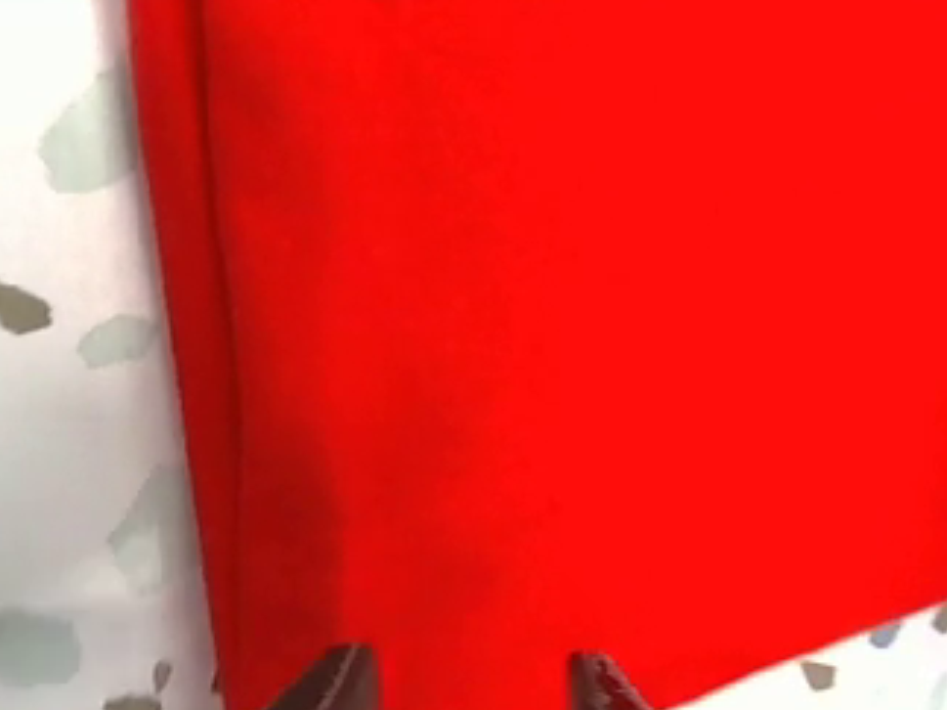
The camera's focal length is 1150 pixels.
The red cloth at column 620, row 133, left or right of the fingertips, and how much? 0.024 meters to the right.
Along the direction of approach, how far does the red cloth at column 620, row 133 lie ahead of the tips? 0.099 meters.
